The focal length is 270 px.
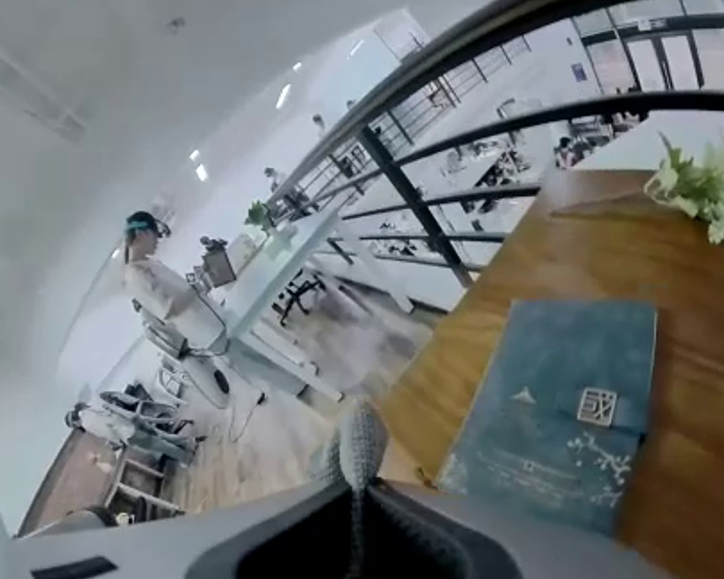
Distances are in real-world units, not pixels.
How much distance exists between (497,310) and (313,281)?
8.981ft

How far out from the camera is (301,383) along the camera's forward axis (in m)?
1.833

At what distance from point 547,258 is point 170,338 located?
1.857 meters

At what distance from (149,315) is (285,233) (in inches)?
37.68

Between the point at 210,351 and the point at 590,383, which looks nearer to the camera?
the point at 590,383

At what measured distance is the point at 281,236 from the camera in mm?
1592

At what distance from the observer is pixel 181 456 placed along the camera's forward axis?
2.459 metres

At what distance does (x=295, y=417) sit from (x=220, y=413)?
1.592m

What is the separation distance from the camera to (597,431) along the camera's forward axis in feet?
0.450

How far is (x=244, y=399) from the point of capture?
2.461m

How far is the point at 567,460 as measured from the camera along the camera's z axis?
0.453 feet

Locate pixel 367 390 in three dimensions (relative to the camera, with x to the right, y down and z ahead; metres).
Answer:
(0.031, 0.546, 1.396)

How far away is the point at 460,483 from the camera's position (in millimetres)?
177

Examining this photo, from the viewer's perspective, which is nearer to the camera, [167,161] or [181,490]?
[181,490]

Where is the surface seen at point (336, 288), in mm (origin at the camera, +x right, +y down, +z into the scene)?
(-235, -12, 2568)

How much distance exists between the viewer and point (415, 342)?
1411 millimetres

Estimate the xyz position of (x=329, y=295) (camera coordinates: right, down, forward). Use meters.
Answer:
(-0.309, 0.056, 2.614)

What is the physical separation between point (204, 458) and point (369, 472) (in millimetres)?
3172

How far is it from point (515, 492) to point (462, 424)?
86 millimetres

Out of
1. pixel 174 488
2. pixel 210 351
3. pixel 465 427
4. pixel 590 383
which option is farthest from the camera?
pixel 174 488

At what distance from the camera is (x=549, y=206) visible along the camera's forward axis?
0.357 metres

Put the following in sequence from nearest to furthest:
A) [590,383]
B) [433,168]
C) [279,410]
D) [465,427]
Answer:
[590,383]
[465,427]
[279,410]
[433,168]

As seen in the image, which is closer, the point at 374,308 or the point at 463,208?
the point at 374,308
